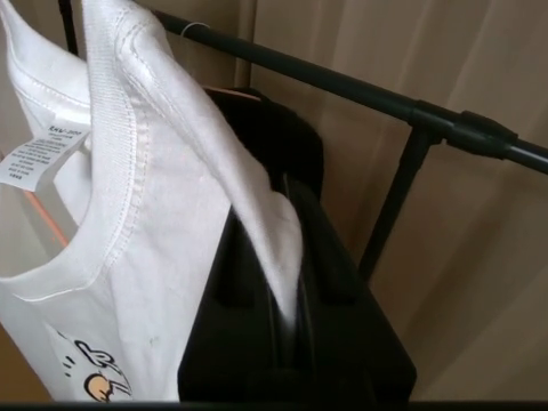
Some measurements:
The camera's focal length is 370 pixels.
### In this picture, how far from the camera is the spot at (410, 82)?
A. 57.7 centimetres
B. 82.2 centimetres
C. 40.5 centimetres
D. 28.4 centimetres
A.

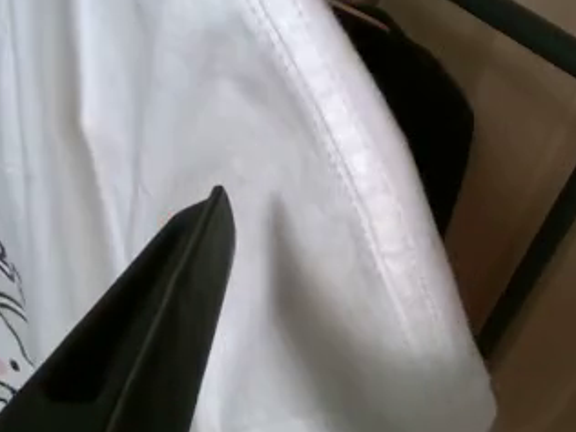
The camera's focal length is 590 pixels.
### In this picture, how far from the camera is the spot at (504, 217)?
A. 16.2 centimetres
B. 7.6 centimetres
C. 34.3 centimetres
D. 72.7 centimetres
D.

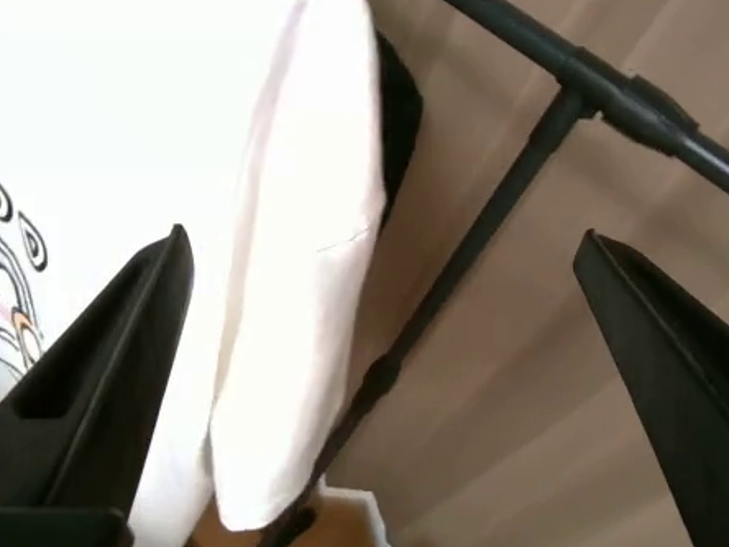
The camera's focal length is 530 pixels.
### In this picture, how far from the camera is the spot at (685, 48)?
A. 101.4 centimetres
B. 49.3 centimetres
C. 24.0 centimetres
B.

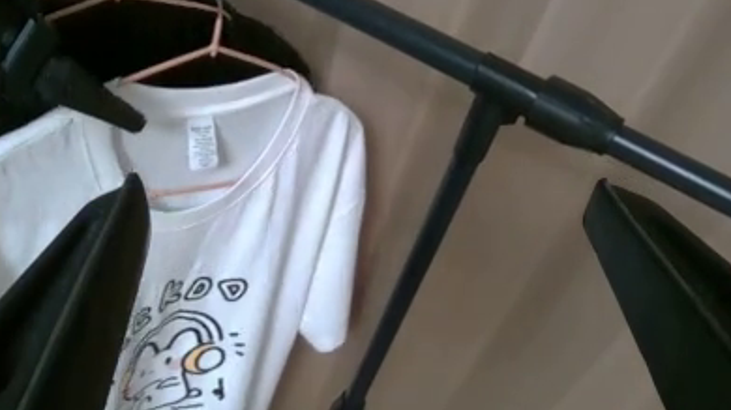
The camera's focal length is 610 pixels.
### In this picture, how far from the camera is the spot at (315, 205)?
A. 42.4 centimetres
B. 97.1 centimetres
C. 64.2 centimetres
C.

